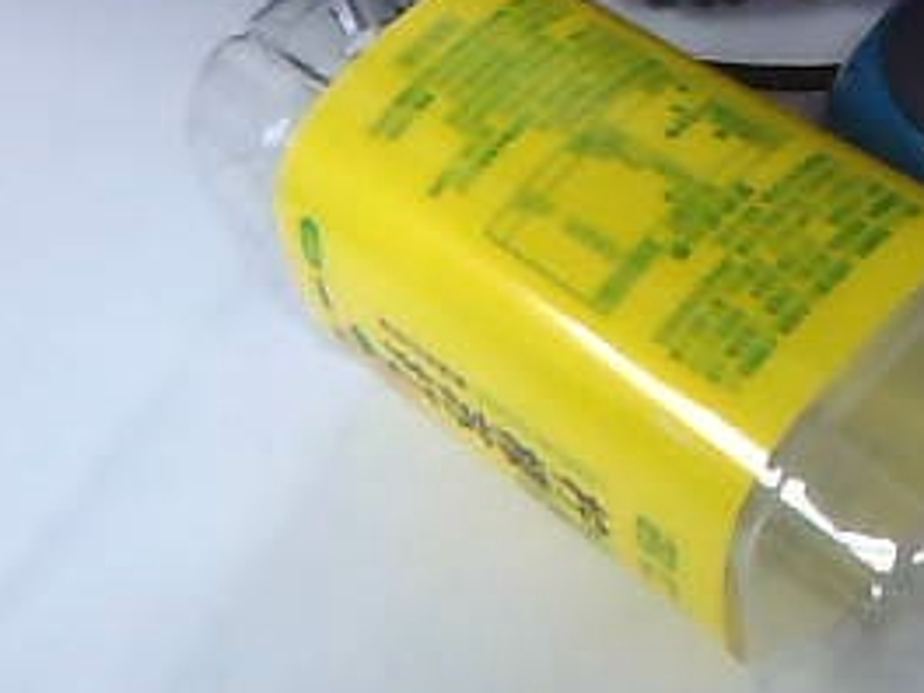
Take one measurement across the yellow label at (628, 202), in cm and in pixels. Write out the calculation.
True size: about 5.8 cm
Edges: (474, 443), (713, 72)
Size in the image = sqrt((713 - 474)^2 + (443 - 72)^2) = 441 px
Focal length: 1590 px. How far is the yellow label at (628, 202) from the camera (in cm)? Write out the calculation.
Distance from the camera = focal length * true size / size in the image = 1590 * 5.8 / 441 = 20.9 cm
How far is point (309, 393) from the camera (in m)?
0.262
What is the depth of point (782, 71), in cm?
25.7
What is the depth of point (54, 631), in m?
0.249
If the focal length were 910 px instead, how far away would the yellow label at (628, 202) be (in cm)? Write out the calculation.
Distance from the camera = focal length * true size / size in the image = 910 * 5.8 / 441 = 12.0 cm
